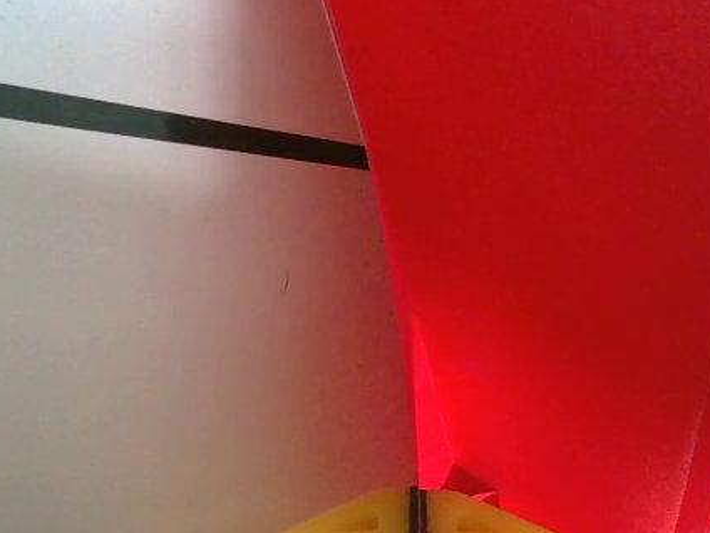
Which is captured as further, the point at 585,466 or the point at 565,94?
the point at 585,466

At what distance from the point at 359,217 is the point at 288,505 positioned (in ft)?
0.15

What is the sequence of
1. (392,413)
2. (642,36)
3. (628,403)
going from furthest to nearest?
(392,413)
(628,403)
(642,36)

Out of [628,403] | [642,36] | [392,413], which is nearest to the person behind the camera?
[642,36]

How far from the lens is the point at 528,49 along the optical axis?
78 millimetres

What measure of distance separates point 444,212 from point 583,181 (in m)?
0.02

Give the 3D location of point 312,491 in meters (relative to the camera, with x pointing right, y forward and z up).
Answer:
(-0.007, 0.103, -0.035)

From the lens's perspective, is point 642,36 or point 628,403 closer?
point 642,36

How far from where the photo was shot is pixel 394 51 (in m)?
0.09

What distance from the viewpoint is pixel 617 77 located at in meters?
0.07

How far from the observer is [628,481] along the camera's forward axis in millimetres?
98

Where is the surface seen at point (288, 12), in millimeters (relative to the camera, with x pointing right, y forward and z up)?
(-10, 103, 39)

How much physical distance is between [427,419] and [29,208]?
66 mm

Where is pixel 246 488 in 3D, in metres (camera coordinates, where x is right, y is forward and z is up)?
(-0.015, 0.097, -0.032)

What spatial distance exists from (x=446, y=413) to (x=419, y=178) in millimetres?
40

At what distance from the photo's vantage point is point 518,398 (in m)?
0.10

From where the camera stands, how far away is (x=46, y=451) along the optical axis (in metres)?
0.08

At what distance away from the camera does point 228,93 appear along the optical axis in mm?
97

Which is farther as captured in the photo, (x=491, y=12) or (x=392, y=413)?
(x=392, y=413)

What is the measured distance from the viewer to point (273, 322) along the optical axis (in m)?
0.10

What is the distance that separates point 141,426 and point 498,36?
0.07 metres

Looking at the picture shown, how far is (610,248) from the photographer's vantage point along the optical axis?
0.274ft
